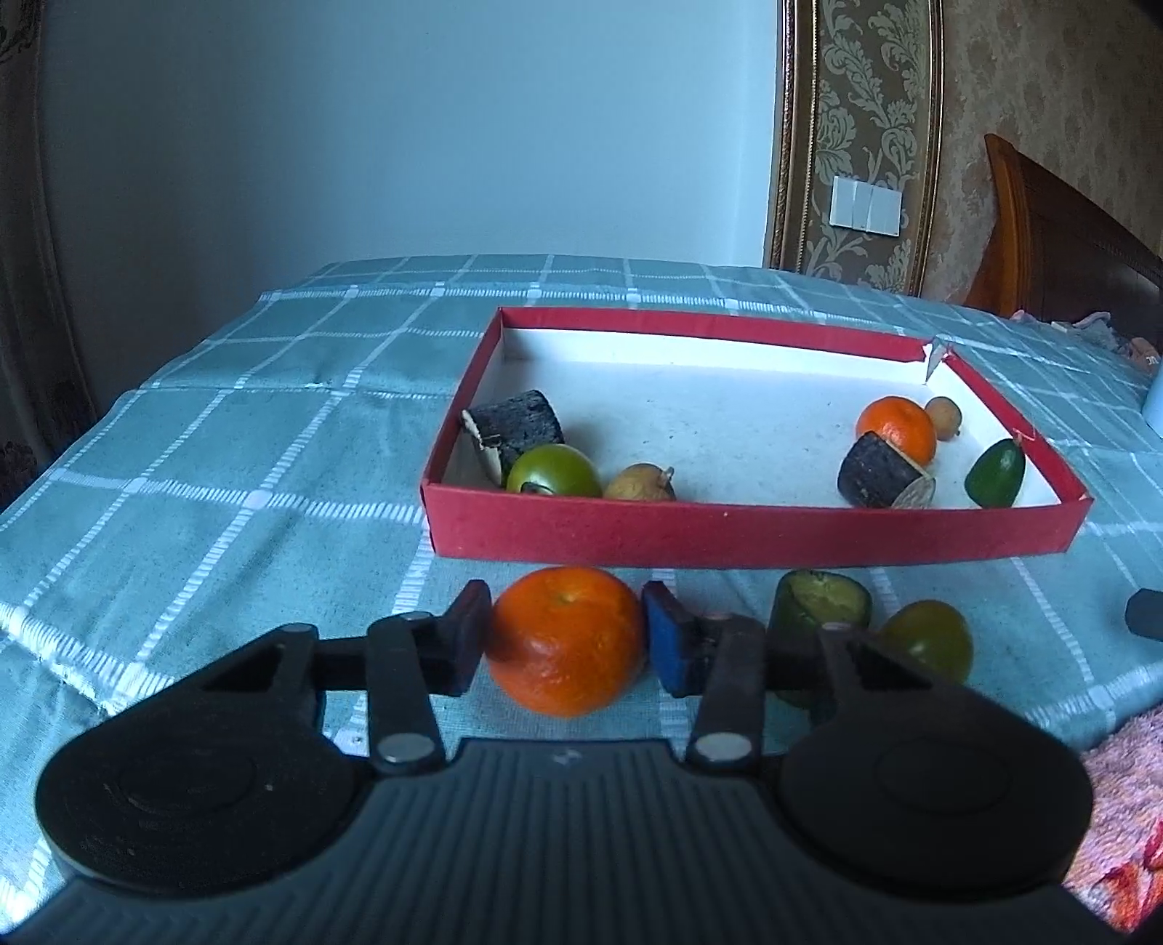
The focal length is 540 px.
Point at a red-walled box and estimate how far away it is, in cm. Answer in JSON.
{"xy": [753, 408], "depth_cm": 29.4}
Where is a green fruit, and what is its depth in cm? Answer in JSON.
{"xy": [554, 467], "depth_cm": 19.3}
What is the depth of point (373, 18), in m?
0.560
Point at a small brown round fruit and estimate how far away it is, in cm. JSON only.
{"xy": [640, 483], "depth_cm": 19.0}
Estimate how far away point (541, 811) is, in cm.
5.0
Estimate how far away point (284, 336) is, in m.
0.398
